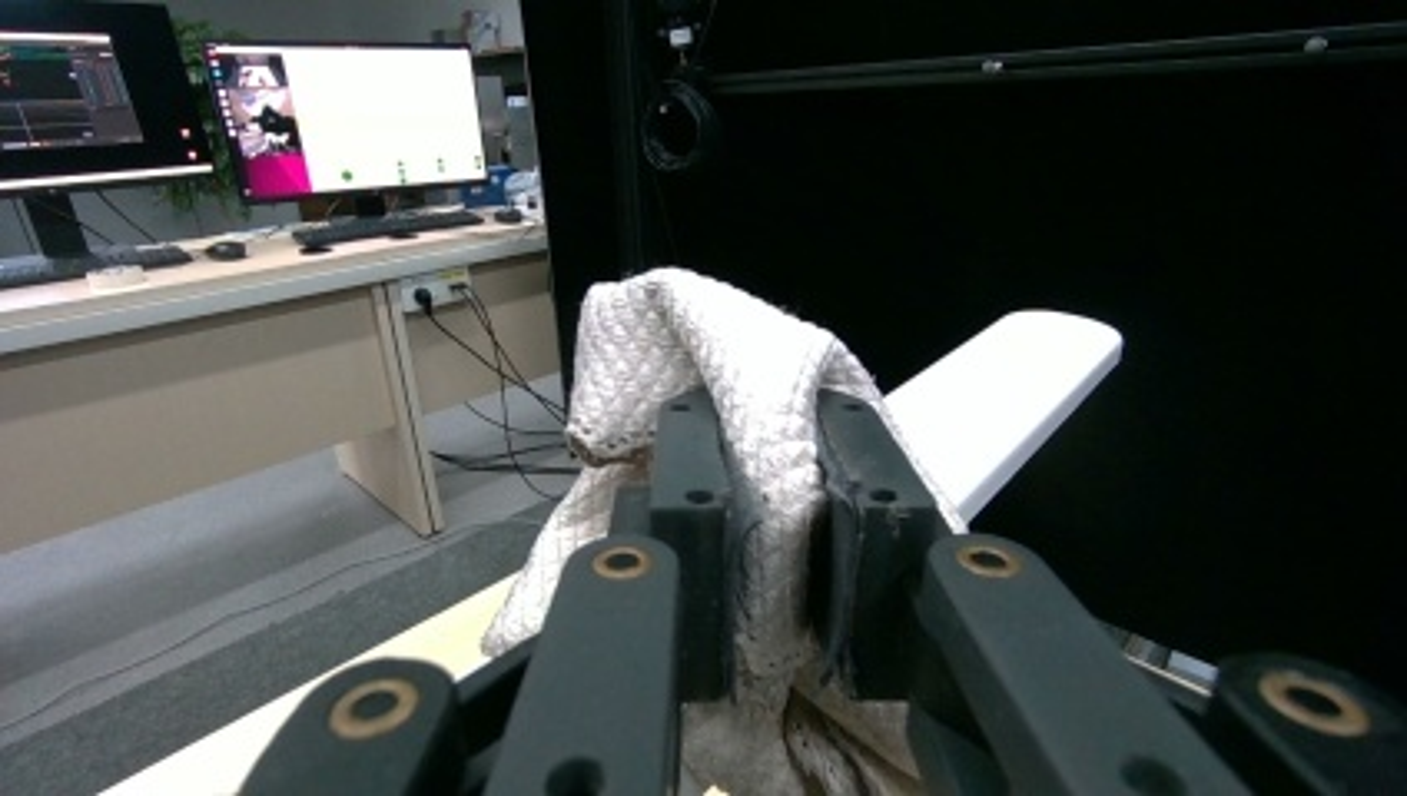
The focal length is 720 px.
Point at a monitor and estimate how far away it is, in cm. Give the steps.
Pixel: (350, 117)
Edge pixels: (343, 197), (346, 44)
Size in the image = √((346 − 343)² + (197 − 44)²) = 153 px
Physical size ≈ 36.6 cm
Distance from the camera = focal length × physical size / size in the image = 720 × 36.6 / 153 = 172.2 cm
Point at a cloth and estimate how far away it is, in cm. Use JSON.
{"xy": [768, 373], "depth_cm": 9.9}
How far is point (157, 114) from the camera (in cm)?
159.8
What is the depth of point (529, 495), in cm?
206.6
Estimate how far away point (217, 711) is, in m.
1.347
